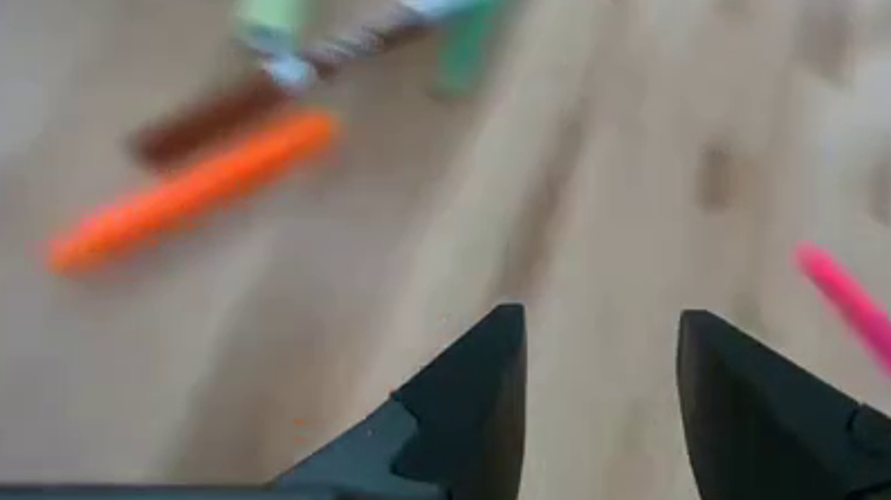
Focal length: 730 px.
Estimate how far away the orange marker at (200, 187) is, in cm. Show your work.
Actual size ~ 9.2 cm
Opposite edges: (50, 263), (335, 121)
Size in pixels = sqrt((335 - 50)**2 + (263 - 121)**2) = 318 px
Distance = focal length * actual size / size in pixels = 730 * 9.2 / 318 = 21.1 cm
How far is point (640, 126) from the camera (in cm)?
31.5
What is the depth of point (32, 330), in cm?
19.0
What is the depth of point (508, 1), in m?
0.30
